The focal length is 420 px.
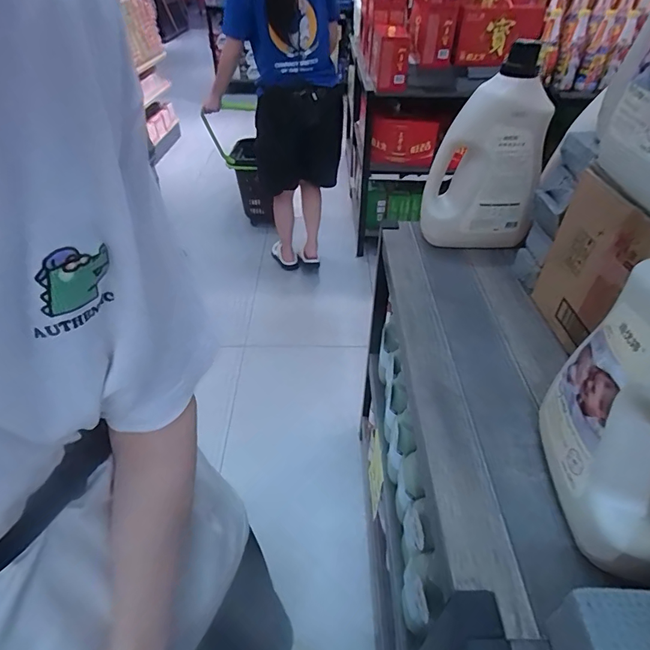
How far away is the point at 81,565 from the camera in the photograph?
1.074 ft

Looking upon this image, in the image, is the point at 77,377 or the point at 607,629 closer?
the point at 77,377

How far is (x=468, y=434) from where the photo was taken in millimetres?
555

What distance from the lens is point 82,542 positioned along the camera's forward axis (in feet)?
1.070

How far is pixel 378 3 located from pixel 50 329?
2.125m

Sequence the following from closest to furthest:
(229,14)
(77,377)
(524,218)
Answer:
(77,377) < (524,218) < (229,14)

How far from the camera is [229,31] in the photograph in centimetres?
155.4

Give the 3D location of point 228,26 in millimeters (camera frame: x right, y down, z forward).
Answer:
(-348, -1081, 1533)

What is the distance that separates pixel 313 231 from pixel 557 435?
5.682 feet

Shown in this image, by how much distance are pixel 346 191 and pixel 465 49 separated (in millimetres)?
1065

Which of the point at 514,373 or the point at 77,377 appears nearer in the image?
the point at 77,377

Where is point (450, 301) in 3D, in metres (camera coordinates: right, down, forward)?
(0.229, -0.043, 0.775)

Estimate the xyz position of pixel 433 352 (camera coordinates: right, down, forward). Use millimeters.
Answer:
(171, 43, 665)

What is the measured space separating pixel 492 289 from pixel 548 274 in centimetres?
10.4

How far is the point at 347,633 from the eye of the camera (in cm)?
105.9

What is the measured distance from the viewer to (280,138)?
1.655 meters

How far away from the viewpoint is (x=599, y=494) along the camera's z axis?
0.413m

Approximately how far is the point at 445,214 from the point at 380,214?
1.290m

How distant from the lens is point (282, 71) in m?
1.548

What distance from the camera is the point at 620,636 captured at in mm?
314

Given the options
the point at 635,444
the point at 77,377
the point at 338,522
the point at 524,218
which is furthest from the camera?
the point at 338,522

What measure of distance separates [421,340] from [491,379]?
120 millimetres

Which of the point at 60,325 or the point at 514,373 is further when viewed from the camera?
the point at 514,373
